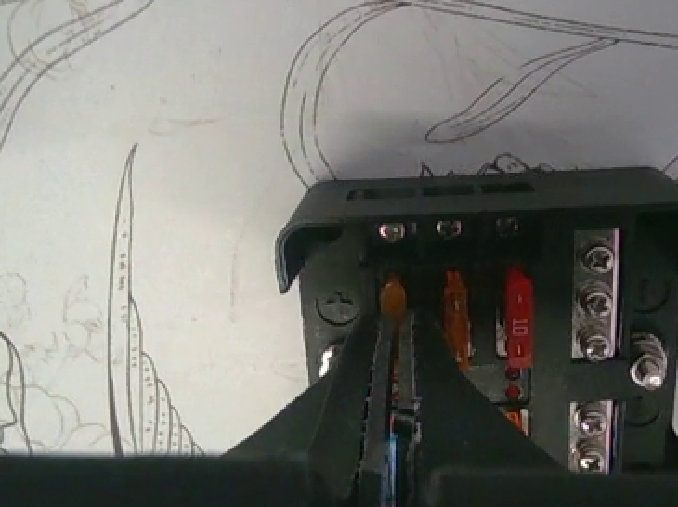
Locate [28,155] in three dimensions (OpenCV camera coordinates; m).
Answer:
(-0.073, -0.023, 0.179)

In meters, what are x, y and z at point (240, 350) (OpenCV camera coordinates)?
(-0.025, 0.025, 0.192)

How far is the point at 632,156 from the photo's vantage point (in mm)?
164

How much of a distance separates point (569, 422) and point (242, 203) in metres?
0.091

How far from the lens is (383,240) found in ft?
0.496

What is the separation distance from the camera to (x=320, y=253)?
0.154 metres

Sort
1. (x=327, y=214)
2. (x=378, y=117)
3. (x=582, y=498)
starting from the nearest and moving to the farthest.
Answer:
(x=582, y=498)
(x=327, y=214)
(x=378, y=117)

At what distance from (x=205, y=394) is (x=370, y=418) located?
11.5 cm

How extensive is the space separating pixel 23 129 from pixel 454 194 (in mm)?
103

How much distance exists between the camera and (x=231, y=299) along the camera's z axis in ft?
0.613

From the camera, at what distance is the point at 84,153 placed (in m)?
0.178

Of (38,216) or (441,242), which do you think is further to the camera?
(38,216)

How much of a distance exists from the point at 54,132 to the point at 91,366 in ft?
0.203

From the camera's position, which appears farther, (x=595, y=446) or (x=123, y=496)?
(x=595, y=446)

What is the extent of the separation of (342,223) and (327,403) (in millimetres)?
55

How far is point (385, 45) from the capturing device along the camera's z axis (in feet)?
0.530

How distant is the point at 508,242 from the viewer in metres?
0.148

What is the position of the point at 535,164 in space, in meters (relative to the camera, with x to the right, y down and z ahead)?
(0.046, -0.021, 0.167)

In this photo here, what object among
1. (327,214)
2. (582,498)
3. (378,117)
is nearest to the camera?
(582,498)

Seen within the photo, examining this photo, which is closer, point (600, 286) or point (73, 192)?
point (600, 286)

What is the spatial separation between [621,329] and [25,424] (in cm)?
15.8

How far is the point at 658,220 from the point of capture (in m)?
0.147

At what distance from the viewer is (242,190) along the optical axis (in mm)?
177
